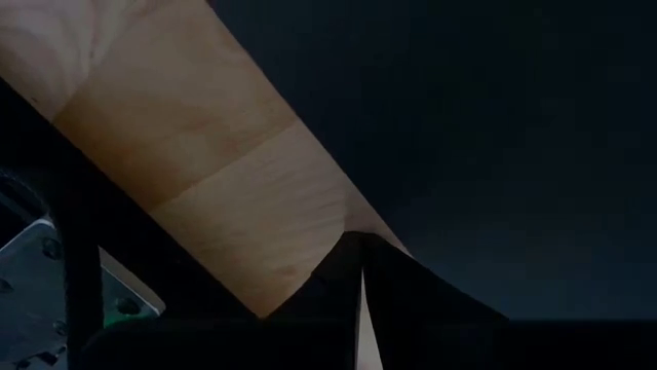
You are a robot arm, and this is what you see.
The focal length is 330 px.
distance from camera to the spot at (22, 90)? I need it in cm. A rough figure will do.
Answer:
approximately 11 centimeters
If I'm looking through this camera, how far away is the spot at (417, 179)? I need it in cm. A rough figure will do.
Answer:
approximately 10 centimeters
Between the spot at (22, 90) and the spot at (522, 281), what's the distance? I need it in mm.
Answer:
approximately 173 millimeters
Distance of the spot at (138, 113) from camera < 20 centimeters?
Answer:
yes
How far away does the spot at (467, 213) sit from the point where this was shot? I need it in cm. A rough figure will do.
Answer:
approximately 10 centimeters
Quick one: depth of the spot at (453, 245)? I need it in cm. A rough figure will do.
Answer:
approximately 11 centimeters
